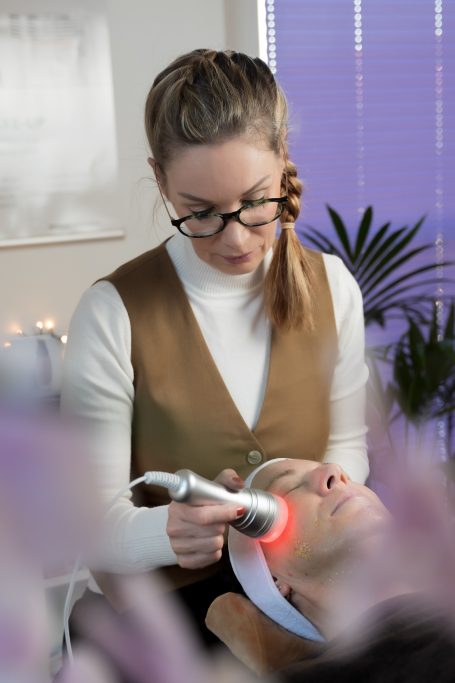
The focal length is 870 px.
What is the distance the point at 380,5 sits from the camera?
8.80ft

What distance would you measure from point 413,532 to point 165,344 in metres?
0.57

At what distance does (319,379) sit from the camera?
1.02 metres

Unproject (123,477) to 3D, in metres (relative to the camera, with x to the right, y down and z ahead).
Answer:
(-0.10, 0.13, 0.86)

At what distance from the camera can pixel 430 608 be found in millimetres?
438

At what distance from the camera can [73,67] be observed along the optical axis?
2.41 m

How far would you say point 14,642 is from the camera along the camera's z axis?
0.31 metres

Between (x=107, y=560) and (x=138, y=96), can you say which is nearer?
(x=107, y=560)

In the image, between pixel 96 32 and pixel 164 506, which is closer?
pixel 164 506

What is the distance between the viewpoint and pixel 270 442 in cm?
96

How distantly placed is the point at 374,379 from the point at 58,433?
63.2 inches

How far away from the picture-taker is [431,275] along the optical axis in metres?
2.91

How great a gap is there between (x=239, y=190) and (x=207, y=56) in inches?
6.2

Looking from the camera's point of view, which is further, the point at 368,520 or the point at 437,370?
the point at 437,370

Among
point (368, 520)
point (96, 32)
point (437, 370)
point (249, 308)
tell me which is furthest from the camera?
point (96, 32)

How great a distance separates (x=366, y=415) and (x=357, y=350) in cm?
11

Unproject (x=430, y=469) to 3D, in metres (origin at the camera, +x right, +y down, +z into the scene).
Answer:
(0.10, 0.07, 0.45)

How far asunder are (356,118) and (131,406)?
2009mm

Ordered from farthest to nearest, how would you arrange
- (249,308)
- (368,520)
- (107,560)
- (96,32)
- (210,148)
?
(96,32) → (249,308) → (210,148) → (368,520) → (107,560)

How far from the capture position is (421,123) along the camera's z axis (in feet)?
9.21

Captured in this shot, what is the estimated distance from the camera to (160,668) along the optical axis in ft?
1.09

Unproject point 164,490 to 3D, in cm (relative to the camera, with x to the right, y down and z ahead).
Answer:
(-7, 16, 94)

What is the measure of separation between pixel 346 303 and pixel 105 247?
1549 millimetres
